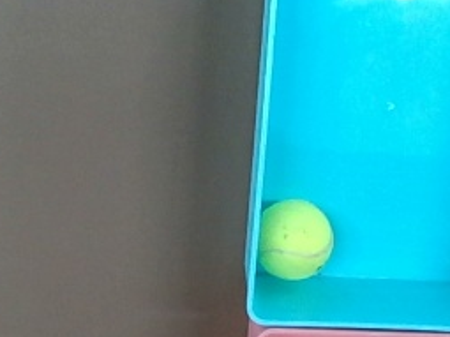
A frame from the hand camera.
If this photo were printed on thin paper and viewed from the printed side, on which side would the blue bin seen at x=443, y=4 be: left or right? right
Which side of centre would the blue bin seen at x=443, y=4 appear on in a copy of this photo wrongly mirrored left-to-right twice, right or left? right
